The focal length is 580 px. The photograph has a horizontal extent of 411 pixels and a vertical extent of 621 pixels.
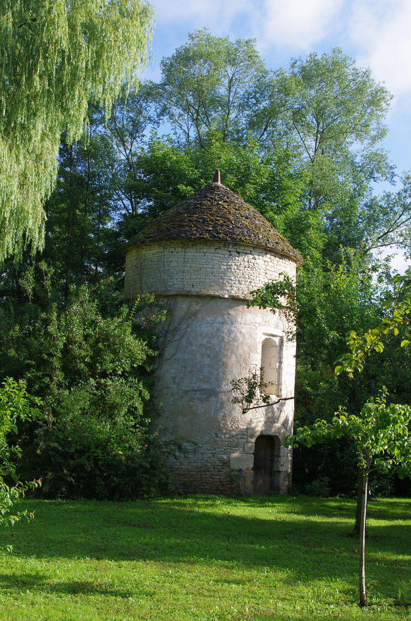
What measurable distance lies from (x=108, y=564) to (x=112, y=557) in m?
0.42

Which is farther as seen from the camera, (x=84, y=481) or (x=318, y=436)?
(x=84, y=481)

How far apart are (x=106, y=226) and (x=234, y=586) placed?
20.6 m

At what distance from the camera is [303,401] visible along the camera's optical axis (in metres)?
20.1

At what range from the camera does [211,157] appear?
22.6 meters

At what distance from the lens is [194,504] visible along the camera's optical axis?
12.9 meters

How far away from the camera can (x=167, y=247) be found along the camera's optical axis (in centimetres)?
1568

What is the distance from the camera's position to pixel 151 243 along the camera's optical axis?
16.0 metres

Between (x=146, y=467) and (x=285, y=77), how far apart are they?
73.1ft

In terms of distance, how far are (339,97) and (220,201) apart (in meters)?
16.1

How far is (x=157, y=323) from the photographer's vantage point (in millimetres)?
15284

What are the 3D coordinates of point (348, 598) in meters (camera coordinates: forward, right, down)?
(6.78, 1.66, 3.34)

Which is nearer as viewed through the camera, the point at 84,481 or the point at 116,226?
the point at 84,481

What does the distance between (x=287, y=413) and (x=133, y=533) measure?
753cm

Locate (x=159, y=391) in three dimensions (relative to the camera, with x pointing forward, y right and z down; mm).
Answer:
(15098, -1181, 2098)

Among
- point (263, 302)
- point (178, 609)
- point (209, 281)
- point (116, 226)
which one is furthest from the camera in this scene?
point (116, 226)

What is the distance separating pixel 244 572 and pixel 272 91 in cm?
2621

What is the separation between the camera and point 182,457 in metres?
14.5

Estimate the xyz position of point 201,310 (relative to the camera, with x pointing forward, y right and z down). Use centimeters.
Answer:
(1514, -9, -1)

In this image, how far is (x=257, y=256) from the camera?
618 inches

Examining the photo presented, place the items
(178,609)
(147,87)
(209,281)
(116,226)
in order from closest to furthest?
(178,609) → (209,281) → (116,226) → (147,87)

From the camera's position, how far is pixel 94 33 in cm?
1117

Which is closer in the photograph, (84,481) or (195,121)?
(84,481)
